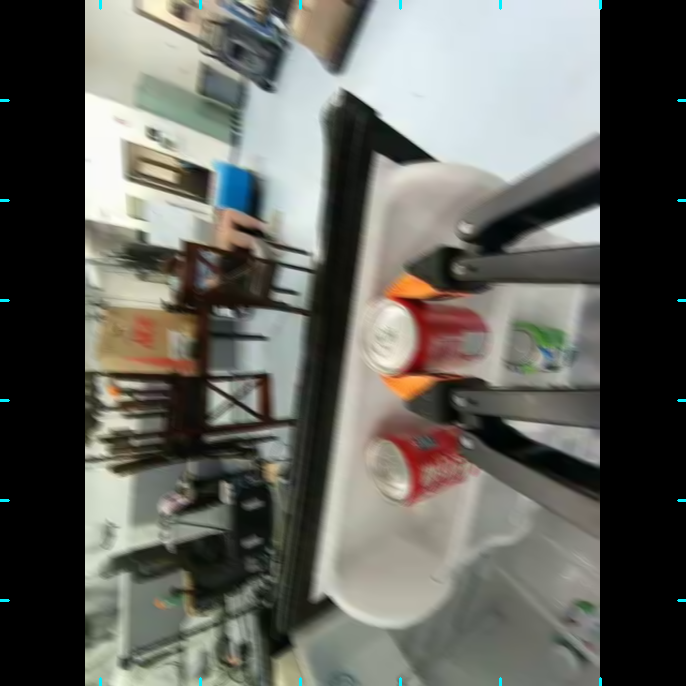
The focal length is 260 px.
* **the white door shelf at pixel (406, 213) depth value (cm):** 22
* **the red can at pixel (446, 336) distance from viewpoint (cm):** 18
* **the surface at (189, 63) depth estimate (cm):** 524
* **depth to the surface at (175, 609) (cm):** 214
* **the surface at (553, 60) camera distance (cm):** 77
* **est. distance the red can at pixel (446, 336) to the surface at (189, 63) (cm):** 842
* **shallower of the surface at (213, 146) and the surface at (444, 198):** surface at (444, 198)
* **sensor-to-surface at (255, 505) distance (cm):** 132
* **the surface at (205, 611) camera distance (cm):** 165
